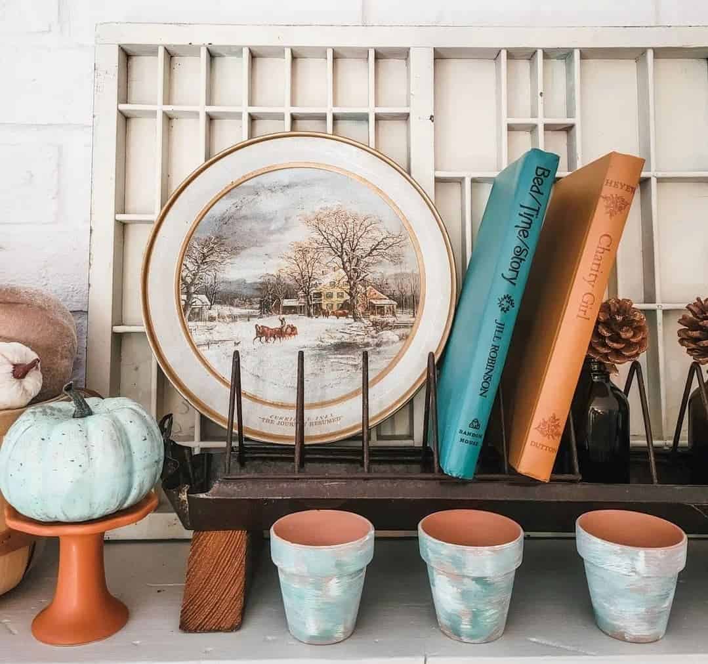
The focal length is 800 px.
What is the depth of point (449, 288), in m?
0.625
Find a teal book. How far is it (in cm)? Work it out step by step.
Position in the image: (489, 307)
Edges: (449, 474), (534, 149)
Size in the image = √((534 - 449)² + (474 - 149)²) = 336 px
Physical size ≈ 20.8 cm
Distance = focal length · physical size / size in the image = 800 · 20.8 / 336 = 49.5 cm
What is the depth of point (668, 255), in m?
0.672
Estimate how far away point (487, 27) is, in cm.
65.4
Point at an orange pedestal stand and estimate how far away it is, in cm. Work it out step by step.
Position in the image: (80, 576)
Edges: (71, 644), (88, 521)
Size in the image = √((88 - 71)² + (644 - 521)²) = 124 px
Physical size ≈ 7.4 cm
Distance = focal length · physical size / size in the image = 800 · 7.4 / 124 = 47.7 cm
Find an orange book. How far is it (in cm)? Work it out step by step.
Position in the image: (564, 305)
Edges: (516, 469), (607, 155)
Size in the image = √((607 - 516)² + (469 - 155)²) = 327 px
Physical size ≈ 20.1 cm
Distance = focal length · physical size / size in the image = 800 · 20.1 / 327 = 49.2 cm
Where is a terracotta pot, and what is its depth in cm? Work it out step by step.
Position in the image: (472, 571)
Edges: (466, 510), (477, 643)
Size in the image = √((477 - 466)² + (643 - 510)²) = 133 px
Physical size ≈ 7.7 cm
Distance = focal length · physical size / size in the image = 800 · 7.7 / 133 = 46.3 cm
